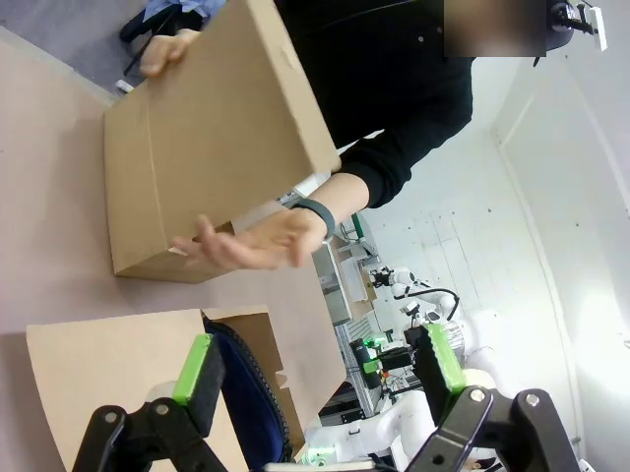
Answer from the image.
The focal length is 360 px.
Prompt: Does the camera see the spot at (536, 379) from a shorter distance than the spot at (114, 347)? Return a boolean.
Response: false

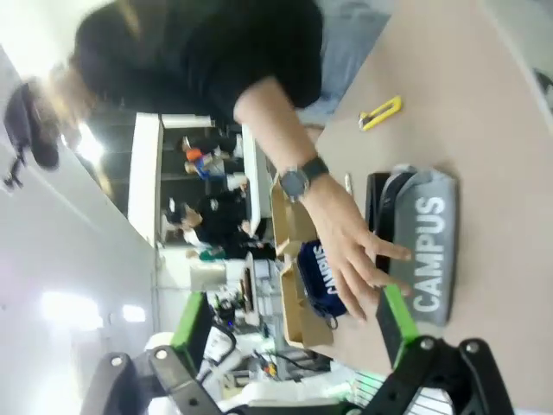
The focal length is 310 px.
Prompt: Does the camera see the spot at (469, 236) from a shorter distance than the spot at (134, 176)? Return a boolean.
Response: true

